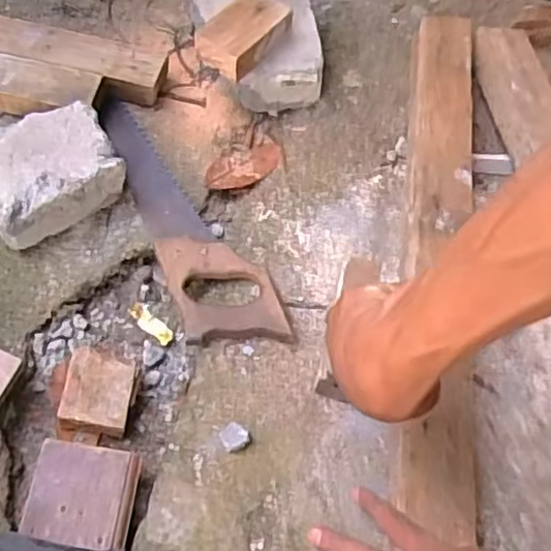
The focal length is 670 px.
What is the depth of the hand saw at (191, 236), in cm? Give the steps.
Edges: (117, 99), (213, 338)
Physical size ≈ 26.7 cm
Apparent size = √((213 - 117)² + (338 - 99)²) = 258 px
Distance = focal length · physical size / apparent size = 670 · 26.7 / 258 = 69.3 cm
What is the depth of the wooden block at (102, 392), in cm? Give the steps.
Edges: (94, 347), (74, 432)
Physical size ≈ 8.1 cm
Apparent size = √((94 - 74)² + (432 - 347)²) = 87 px
Distance = focal length · physical size / apparent size = 670 · 8.1 / 87 = 62.4 cm
